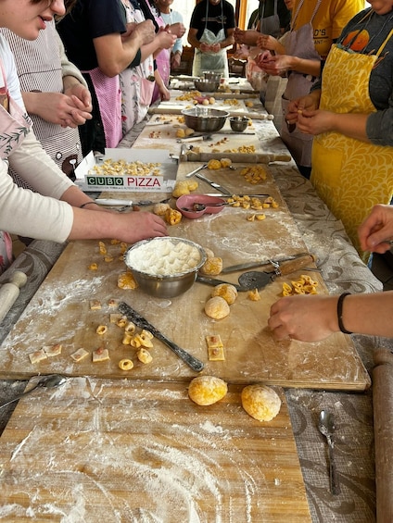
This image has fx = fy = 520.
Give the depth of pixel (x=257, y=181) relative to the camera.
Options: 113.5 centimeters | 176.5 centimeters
176.5 centimeters
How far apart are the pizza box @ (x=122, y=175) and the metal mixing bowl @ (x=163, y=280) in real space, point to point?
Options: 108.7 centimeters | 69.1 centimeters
69.1 centimeters
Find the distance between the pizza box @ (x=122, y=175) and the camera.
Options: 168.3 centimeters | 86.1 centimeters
168.3 centimeters
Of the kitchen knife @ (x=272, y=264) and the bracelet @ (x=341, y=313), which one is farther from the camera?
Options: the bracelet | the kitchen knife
the kitchen knife
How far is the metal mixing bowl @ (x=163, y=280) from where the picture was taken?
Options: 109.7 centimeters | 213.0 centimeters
109.7 centimeters
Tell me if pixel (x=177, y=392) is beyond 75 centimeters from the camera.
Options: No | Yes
Yes
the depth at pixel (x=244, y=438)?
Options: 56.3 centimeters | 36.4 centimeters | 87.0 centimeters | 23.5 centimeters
87.0 centimeters
